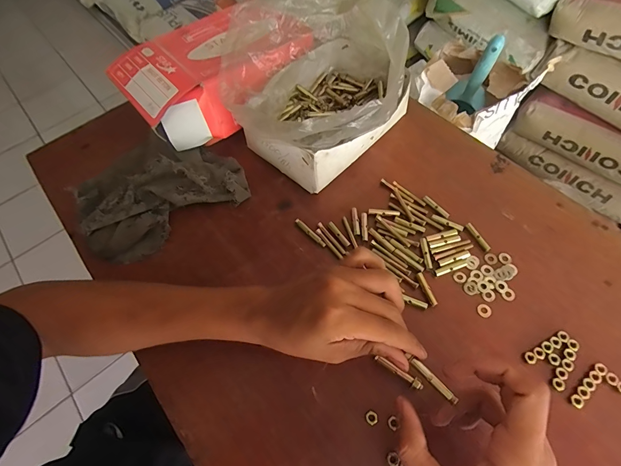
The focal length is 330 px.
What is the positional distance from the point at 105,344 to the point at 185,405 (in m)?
0.094

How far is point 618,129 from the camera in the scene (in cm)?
77.4

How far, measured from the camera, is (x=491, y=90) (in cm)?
65.4

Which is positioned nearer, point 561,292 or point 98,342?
point 98,342

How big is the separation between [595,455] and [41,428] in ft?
4.025

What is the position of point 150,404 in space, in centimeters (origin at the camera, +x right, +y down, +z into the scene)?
(-22.6, 24.3, 46.1)

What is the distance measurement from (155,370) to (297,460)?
155 mm

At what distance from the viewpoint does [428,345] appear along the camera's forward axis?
1.043 ft

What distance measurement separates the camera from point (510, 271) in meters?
0.352

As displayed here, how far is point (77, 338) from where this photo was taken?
300 mm

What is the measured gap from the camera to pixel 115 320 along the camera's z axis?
0.954 feet

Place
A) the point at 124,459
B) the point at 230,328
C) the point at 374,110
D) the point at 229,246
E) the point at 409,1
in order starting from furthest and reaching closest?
the point at 409,1 > the point at 124,459 > the point at 229,246 > the point at 374,110 > the point at 230,328

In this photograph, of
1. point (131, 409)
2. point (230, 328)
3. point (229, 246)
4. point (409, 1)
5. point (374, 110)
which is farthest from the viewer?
point (409, 1)

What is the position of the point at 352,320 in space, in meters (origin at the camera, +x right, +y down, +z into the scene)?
(0.030, 0.063, 0.233)

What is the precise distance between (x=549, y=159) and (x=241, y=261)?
987 millimetres

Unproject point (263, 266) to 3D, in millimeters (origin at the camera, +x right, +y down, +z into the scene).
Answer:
(-52, 37, 365)

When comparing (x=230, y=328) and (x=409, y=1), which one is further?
(x=409, y=1)

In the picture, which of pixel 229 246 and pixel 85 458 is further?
pixel 85 458

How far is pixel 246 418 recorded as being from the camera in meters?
0.298

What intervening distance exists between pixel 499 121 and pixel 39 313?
707mm

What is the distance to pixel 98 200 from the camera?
382 mm

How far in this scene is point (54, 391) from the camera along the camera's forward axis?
915mm

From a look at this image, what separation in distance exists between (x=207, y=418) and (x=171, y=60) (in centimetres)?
41.2
